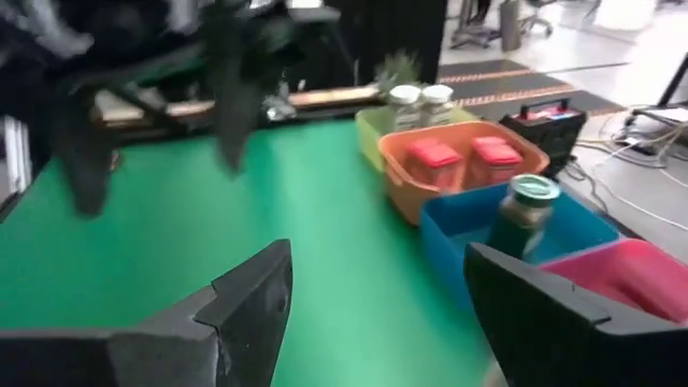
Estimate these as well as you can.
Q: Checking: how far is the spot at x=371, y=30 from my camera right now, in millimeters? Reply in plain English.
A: The spot at x=371, y=30 appears at a camera distance of 2270 mm.
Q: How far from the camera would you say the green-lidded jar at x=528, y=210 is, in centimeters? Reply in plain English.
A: The green-lidded jar at x=528, y=210 is at a depth of 35.4 cm.
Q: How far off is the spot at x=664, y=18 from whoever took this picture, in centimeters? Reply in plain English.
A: Seen from the camera, the spot at x=664, y=18 lies at a depth of 440.8 cm.
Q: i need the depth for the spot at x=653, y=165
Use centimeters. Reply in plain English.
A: The spot at x=653, y=165 lies at roughly 225.1 cm from the camera.
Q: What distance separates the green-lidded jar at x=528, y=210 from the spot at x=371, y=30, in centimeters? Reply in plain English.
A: As the crow flies, the green-lidded jar at x=528, y=210 to the spot at x=371, y=30 is 220.5 cm.
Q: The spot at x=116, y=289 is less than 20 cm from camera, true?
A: no
